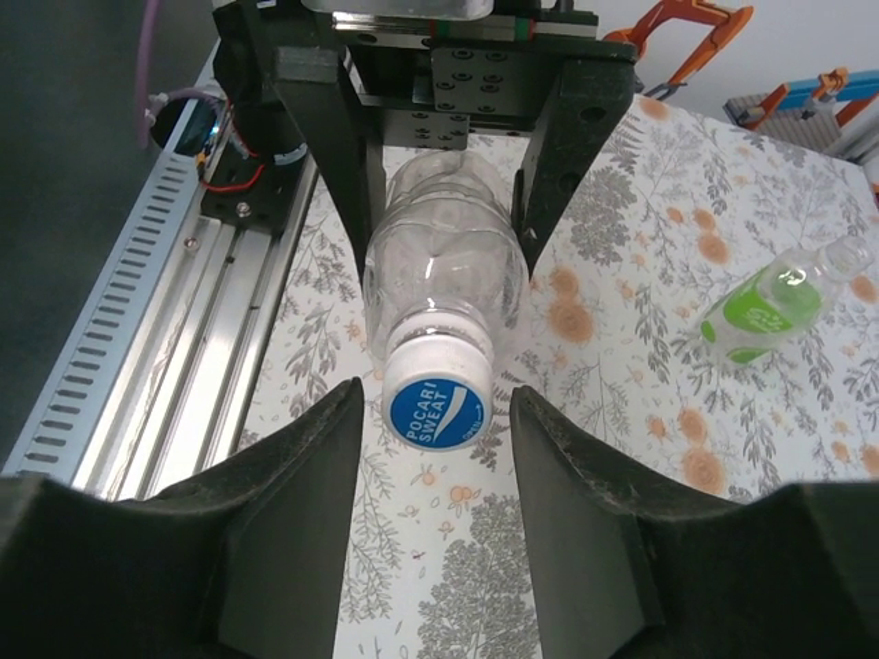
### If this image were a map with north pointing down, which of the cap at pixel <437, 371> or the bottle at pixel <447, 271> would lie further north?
the cap

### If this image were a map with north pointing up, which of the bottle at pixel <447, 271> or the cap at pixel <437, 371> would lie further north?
the bottle

